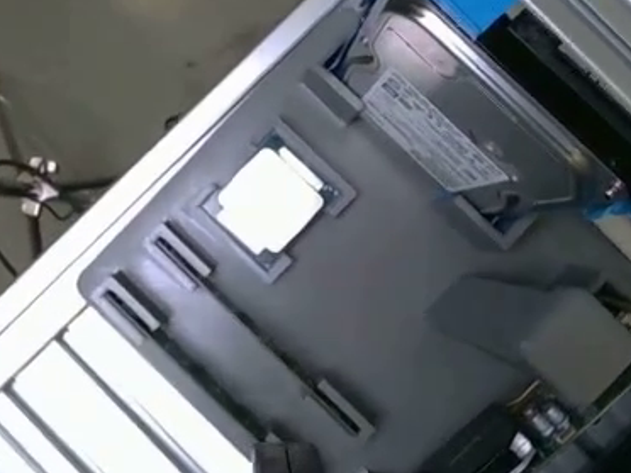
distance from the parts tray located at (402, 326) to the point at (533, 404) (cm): 8
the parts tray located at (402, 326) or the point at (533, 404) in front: point at (533, 404)
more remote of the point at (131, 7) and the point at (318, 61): point at (131, 7)
